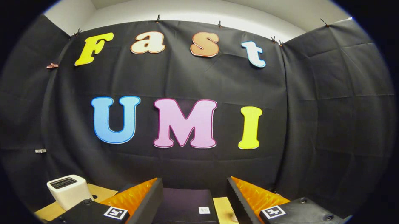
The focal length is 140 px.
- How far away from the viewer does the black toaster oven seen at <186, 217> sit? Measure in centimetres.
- 26.8 cm
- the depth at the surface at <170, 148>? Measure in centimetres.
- 76.9 cm
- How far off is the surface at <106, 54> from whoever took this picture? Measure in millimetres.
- 796 mm
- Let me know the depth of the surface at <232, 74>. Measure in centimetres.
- 91.9 cm
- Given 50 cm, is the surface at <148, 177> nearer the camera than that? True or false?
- False
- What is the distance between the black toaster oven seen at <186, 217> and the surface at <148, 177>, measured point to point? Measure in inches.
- 21.6 in
